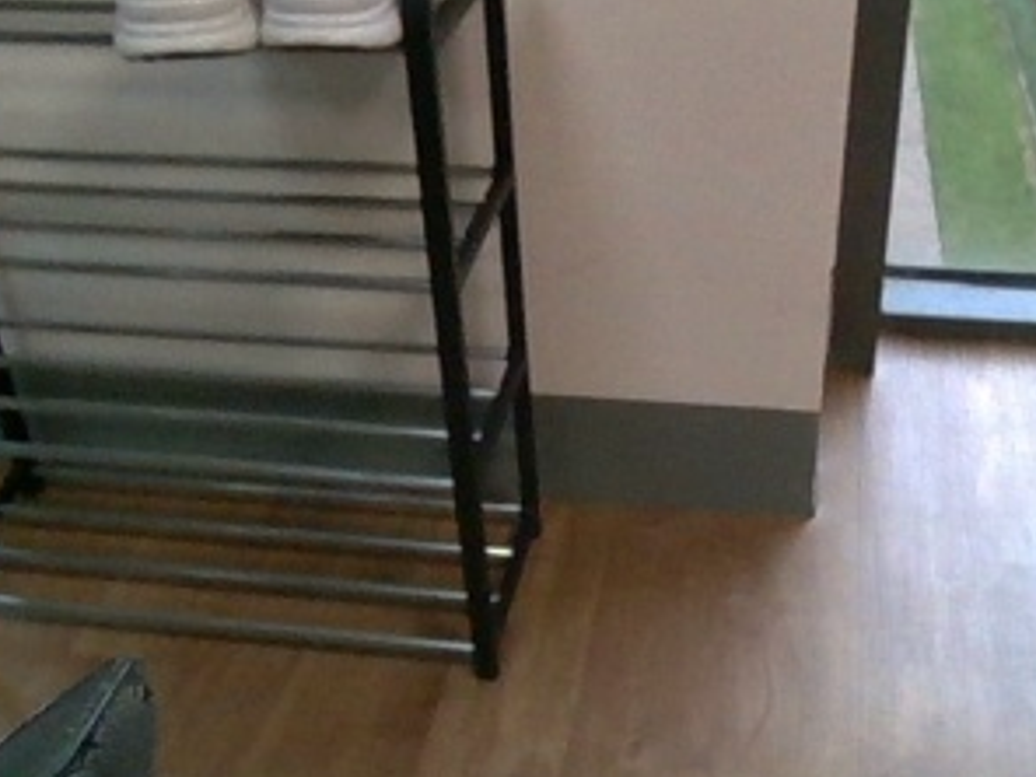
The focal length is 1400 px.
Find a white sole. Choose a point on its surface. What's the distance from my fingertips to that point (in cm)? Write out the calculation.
Where the fingertips would meet: at (729, 707), depth: about 10.0 cm
White sole: at (173, 12), depth: about 79.1 cm
Ahead = object depth - fingertip depth = 79.1 - 10.0 = 69.1 cm
Right of the fingertips: about -26.2 cm
Down from the fingertips: about -24.0 cm
Distance = sqrt(ahead^2 + right^2 + down^2) = sqrt(69.1^2 + (-26.2)^2 + (-24.0)^2) = 77.7 cm
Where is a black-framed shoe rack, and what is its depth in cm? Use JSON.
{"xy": [78, 526], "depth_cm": 126.5}
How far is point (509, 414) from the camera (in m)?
1.162
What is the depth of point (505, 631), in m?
1.136
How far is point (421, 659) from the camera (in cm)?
111.1
